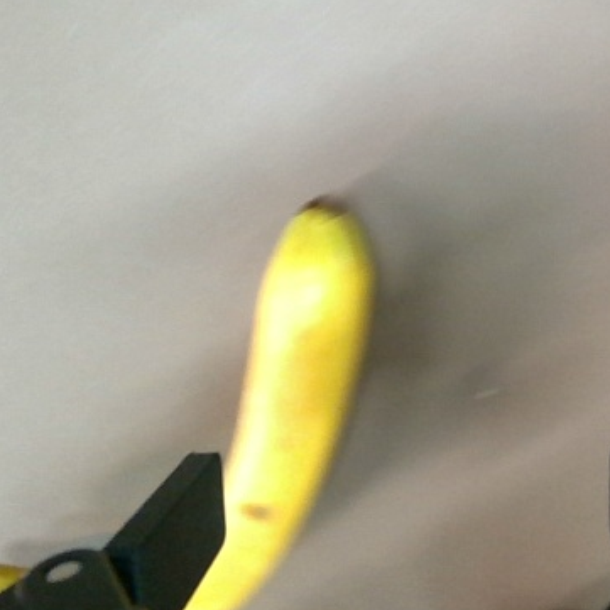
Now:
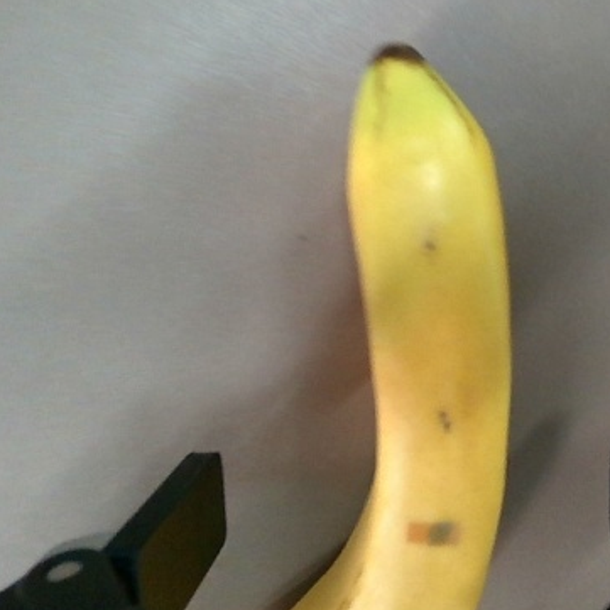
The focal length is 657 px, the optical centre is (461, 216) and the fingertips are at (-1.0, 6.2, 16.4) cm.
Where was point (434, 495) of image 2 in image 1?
[266, 489]
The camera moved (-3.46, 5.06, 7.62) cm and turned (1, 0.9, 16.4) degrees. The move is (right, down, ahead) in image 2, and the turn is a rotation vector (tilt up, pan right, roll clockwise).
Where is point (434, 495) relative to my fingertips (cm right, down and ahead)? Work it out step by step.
In image 1: (266, 489)
Lens distortion: small
With the camera's turn undone = (266, 489) rotated by (-1, -0.9, -16.4) degrees = (341, 550)
Parallax in x = 341 - 434 = -93 px
Pixels from centre = 341 - 461 = -120 px
Depth = (focal length · move right - pixels from centre · move ahead) / parallax = (657 · (-3.46) - (-120) · 7.62) / (-93) = (-2273.22 - (-914.4)) / (-93) = -1358.82 / (-93) = 14.6 cm
Right of the camera = (x - centre x) · depth / focal length = (434 - 461) · 14.6 / 657 = -0.6 cm
Down from the camera = (y - centre y) · depth / focal length = (495 - 216) · 14.6 / 657 = 6.2 cm
Offset = (right, down, depth) - fingertips = (-0.6, 6.2, 14.6) - (-1.0, 6.2, 16.4) = (0.4, 0.0, -1.8) cm
Between the fingers? yes
